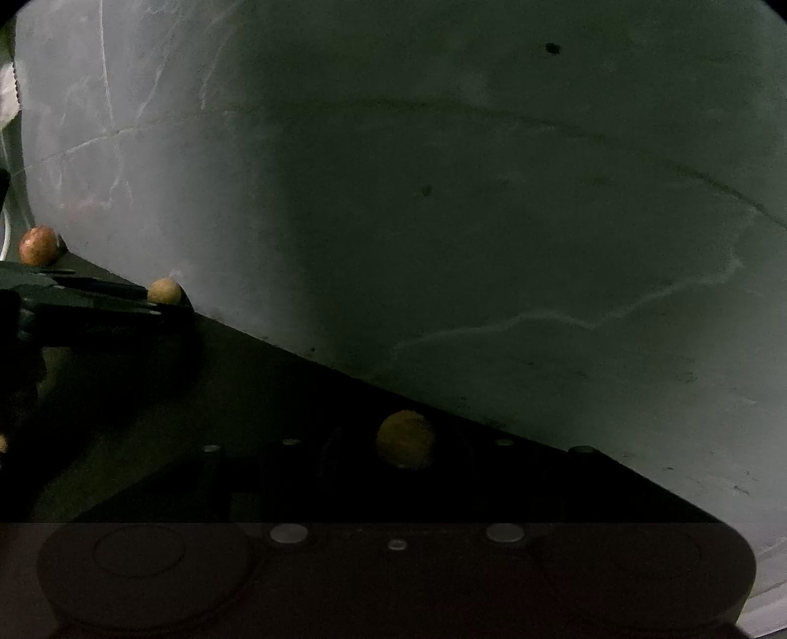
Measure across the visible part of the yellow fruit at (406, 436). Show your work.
True size ~ 2.5 cm
Edges: (406, 409), (406, 471)
Size in the image = 471 - 409 = 62 px
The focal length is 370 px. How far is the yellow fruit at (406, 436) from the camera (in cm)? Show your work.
Distance from the camera = focal length * true size / size in the image = 370 * 2.5 / 62 = 14.9 cm
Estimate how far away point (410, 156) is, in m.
0.119
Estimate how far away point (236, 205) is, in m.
0.168
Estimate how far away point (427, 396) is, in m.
0.195
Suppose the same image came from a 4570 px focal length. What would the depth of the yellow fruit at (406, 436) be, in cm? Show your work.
Distance from the camera = focal length * true size / size in the image = 4570 * 2.5 / 62 = 184.3 cm
